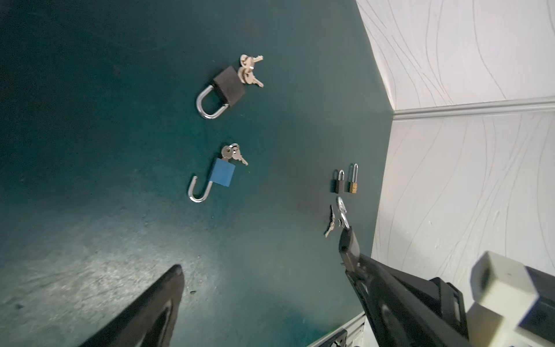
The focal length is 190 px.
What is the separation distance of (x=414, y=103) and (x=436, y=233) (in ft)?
1.48

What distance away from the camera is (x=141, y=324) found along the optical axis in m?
0.07

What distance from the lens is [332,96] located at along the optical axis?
40.3 centimetres

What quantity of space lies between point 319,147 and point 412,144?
0.60 metres

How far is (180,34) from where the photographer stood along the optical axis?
18.0 cm

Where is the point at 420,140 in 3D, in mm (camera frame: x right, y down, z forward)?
(570, -93, 755)

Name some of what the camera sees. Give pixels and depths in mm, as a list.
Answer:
- blue padlock [222,171]: 213 mm
- closed dark padlock [229,86]: 208 mm

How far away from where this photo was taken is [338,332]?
52.5 cm

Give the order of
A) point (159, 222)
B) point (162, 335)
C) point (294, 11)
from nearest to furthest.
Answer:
point (162, 335)
point (159, 222)
point (294, 11)

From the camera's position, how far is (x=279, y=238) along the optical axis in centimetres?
30.9

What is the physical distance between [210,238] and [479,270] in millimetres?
246

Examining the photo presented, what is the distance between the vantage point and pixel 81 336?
14.6 centimetres

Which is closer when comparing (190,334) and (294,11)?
(190,334)

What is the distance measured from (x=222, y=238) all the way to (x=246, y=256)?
5.1 centimetres

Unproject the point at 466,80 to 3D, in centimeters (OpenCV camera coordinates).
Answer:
(58.4, -24.2, 58.9)

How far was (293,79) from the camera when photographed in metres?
0.30

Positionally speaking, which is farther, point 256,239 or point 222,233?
point 256,239

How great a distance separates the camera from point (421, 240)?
26.29 inches
